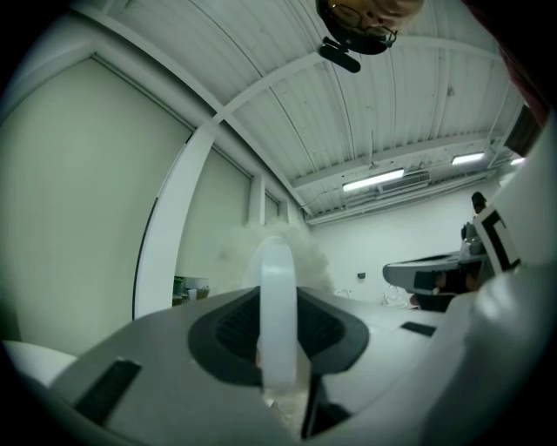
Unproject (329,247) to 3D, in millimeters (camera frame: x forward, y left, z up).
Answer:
(3152, -1337, -637)

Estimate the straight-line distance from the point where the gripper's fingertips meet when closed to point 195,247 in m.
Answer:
1.112

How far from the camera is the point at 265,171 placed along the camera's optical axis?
197.1cm

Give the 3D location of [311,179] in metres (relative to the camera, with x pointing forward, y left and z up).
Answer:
(2.310, -0.638, 0.790)

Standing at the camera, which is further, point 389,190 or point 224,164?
point 389,190

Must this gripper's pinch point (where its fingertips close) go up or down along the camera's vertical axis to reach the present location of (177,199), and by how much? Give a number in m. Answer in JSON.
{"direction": "up", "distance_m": 0.219}

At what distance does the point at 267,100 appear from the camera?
1194 mm

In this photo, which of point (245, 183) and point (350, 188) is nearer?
point (245, 183)

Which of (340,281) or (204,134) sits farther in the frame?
(340,281)

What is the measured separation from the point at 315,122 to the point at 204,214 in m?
1.756

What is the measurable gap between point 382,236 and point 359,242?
1.850 ft

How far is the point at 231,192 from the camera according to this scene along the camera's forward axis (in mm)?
1524

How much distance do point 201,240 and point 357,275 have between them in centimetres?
309.8

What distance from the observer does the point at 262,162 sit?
6.412ft

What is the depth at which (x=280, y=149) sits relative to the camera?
184.6 cm

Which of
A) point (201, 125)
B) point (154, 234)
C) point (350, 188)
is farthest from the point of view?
point (350, 188)

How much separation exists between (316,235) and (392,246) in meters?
1.908

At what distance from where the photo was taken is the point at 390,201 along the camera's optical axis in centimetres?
242.2

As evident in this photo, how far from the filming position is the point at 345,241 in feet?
9.863

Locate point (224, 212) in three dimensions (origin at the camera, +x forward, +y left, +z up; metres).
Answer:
(1.353, 0.563, 0.114)

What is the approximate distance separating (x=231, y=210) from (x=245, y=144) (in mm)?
982

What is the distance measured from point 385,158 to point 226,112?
2.413 m

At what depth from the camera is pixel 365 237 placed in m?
2.794

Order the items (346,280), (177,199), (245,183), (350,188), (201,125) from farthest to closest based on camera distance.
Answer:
1. (346,280)
2. (350,188)
3. (245,183)
4. (201,125)
5. (177,199)

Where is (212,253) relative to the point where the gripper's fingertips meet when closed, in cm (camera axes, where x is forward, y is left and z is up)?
(100.1, 58.8, -23.2)

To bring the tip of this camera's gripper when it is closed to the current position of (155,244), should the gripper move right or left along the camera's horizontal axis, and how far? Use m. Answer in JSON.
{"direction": "left", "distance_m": 0.717}

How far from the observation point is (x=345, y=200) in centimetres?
305.3
